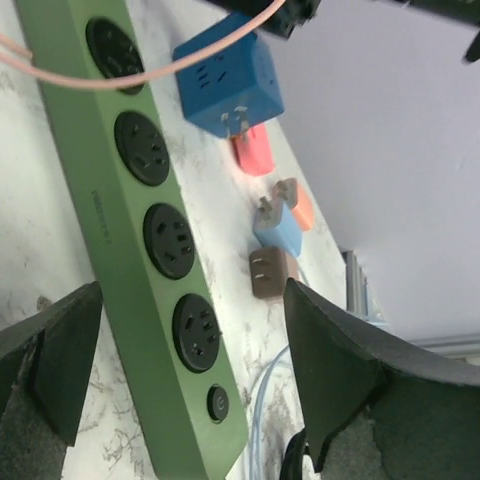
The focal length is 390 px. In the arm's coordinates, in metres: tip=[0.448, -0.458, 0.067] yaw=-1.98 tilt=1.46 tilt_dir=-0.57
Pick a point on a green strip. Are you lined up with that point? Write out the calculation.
Green strip: pixel (105, 230)
Going straight down, the gripper lands at: (129, 308)
Offset right in the image ≈ -0.016 m
Offset up in the image ≈ 0.031 m
Image right, in the arm's axes = (cos(yaw), sin(yaw)) = (cos(-1.98), sin(-1.98)) = (-0.398, -0.917)
Image up, in the arm's axes = (-sin(yaw), cos(yaw)) = (0.917, -0.398)
Move = offset right × image right + offset up × image up = -0.016 × (-0.398, -0.917) + 0.031 × (0.917, -0.398) = (0.035, 0.002) m
Goal = tip + move = (0.448, -0.458) + (0.035, 0.002) = (0.483, -0.456) m
Length of the move = √(0.035² + 0.002²) = 0.035 m
Lined up (within 0.02 m)? 0.035 ≥ 0.02, so no
